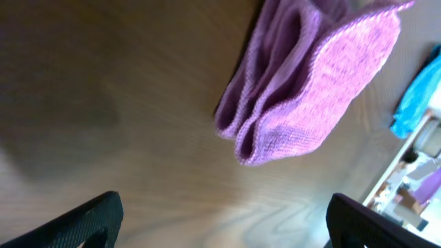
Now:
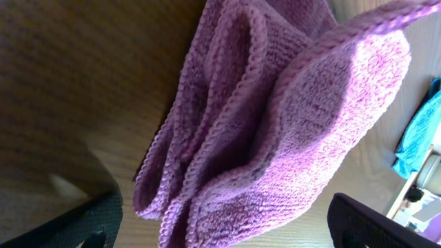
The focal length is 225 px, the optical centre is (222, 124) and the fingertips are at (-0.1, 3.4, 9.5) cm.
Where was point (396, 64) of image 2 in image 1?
[389, 34]
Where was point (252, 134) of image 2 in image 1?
[292, 82]
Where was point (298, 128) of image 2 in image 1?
[319, 79]
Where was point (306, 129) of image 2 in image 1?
[324, 81]
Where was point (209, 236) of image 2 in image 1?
[262, 148]
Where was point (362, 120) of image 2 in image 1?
[362, 76]
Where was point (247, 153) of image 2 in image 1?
[288, 93]
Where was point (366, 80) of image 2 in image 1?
[366, 46]
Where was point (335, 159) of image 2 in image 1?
[341, 106]
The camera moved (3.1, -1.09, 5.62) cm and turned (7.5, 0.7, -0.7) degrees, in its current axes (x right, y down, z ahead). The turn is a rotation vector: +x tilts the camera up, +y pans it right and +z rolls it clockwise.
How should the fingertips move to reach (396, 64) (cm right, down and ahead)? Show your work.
Match in image 1: (389, 34)
Lens distortion: small
Corrected for the turn = (389, 34) rotated by (-7.5, -0.7, 0.7) degrees = (379, 69)
Disparity in x = 379 - 396 = -17 px
Pixels from centre = 379 - 222 = 157 px
Depth = (focal length * move right - pixels from centre * move ahead) / disparity = (225 * 3.1 - 157 * 5.62) / (-17) = (697.5 - 882.34) / (-17) = -184.84 / (-17) = 10.9 cm
Right of the camera ≈ 8.6 cm
Down from the camera ≈ -2.9 cm
From the fingertips = (right, down, depth) - fingertips = (8.6, -2.9, 10.9) - (-0.1, 3.4, 9.5) = (8.7, -6.3, 1.4) cm
Between the fingers? no
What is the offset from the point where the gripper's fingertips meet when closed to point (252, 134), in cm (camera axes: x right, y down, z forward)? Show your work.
Match in image 1: (292, 82)
Lens distortion: small
Corrected for the turn = (292, 82) rotated by (-7.5, -0.7, 0.7) degrees = (288, 113)
Disparity in x = 288 - 252 = 36 px
Pixels from centre = 288 - 222 = 66 px
Depth = (focal length * move right - pixels from centre * move ahead) / disparity = (225 * 3.1 - 66 * 5.62) / 36 = (697.5 - 370.92) / 36 = 326.58 / 36 = 9.1 cm
Right of the camera = (x - centre x) * depth / focal length = (252 - 222) * 9.1 / 225 = 1.2 cm
Down from the camera = (y - centre y) * depth / focal length = (134 - 124) * 9.1 / 225 = 0.4 cm
From the fingertips = (right, down, depth) - fingertips = (1.2, 0.4, 9.1) - (-0.1, 3.4, 9.5) = (1.3, -3.0, -0.4) cm
Between the fingers? no
